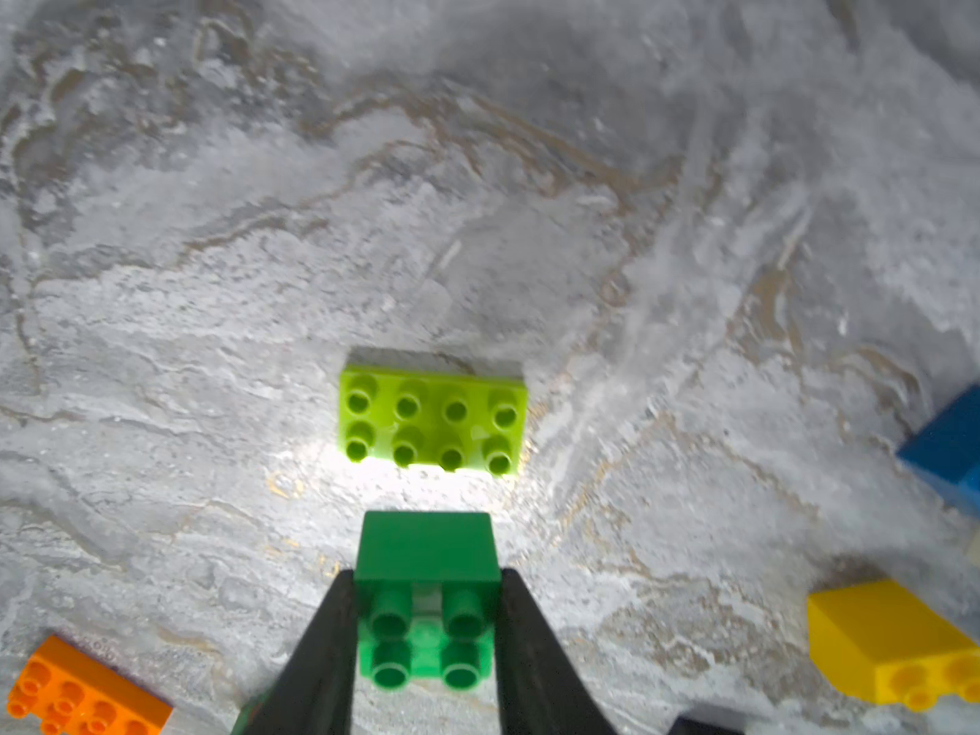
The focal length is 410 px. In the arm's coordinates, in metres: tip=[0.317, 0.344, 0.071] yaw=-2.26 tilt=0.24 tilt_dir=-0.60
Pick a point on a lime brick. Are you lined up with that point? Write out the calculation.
Lime brick: at (433, 418)
Going straight down, the gripper lands at: (433, 594)
Offset right in the picture ≈ -0.001 m
Offset up in the picture ≈ 0.022 m
Picture right, in the arm's axes = (cos(yaw), sin(yaw)) = (cos(-2.26), sin(-2.26)) = (-0.636, -0.772)
Picture up, in the arm's axes = (-sin(yaw), cos(yaw)) = (0.772, -0.636)
Move = offset right × picture right + offset up × picture up = -0.001 × (-0.636, -0.772) + 0.022 × (0.772, -0.636) = (0.018, -0.013) m
Target = tip + move = (0.317, 0.344) + (0.018, -0.013) = (0.335, 0.331) m
Distance to move = √(0.018² + (-0.013)²) = 0.022 m
Lined up (within 0.02 m)? 0.022 ≥ 0.02, so no
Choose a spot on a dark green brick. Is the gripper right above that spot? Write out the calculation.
Dark green brick: at (427, 549)
Going straight down, the gripper lands at: (433, 594)
Offset right in the picture ≈ -0.001 m
Offset up in the picture ≈ 0.012 m
Picture right, in the arm's axes = (cos(yaw), sin(yaw)) = (cos(-2.26), sin(-2.26)) = (-0.636, -0.772)
Picture up, in the arm's axes = (-sin(yaw), cos(yaw)) = (0.772, -0.636)
Move = offset right × picture right + offset up × picture up = -0.001 × (-0.636, -0.772) + 0.012 × (0.772, -0.636) = (0.010, -0.007) m
Target = tip + move = (0.317, 0.344) + (0.010, -0.007) = (0.327, 0.337) m
Distance to move = √(0.010² + (-0.007)²) = 0.012 m
Lined up (within 0.02 m)? 0.012 < 0.02, so yes
